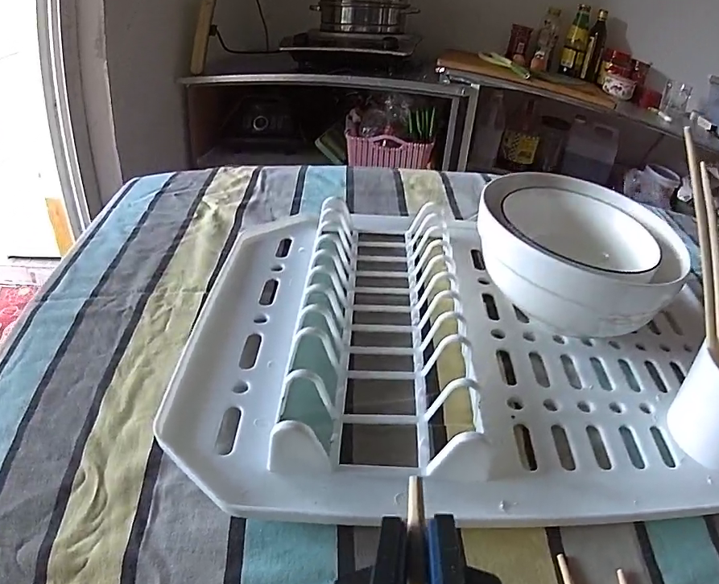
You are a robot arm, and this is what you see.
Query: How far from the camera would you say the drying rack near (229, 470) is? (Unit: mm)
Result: 221 millimeters
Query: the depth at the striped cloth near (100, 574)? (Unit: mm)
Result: 181 millimeters
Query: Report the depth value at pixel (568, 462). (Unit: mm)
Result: 236 millimeters
